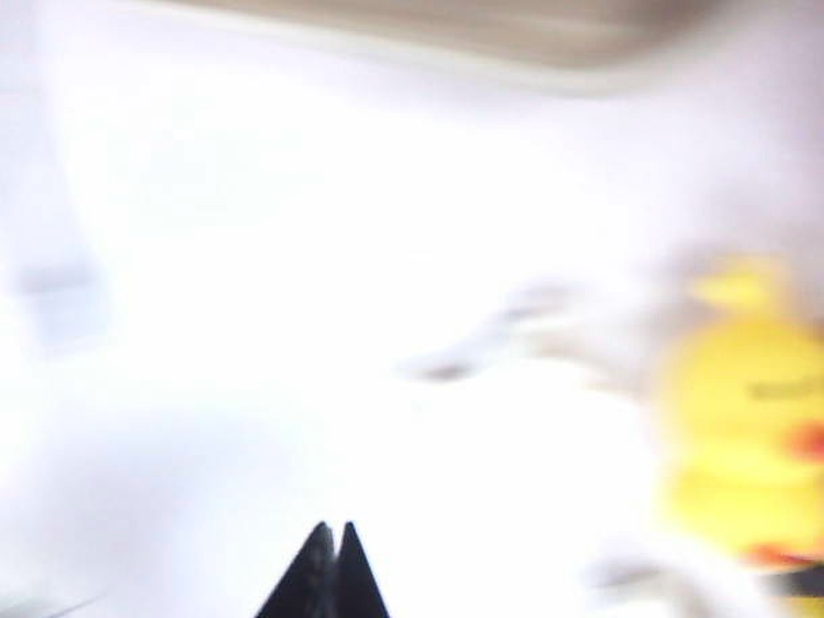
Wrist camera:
**Am I, at my fingertips, closer than 0.062m to the blurred yellow duck at (750, 416)? (Y/N)**
N.

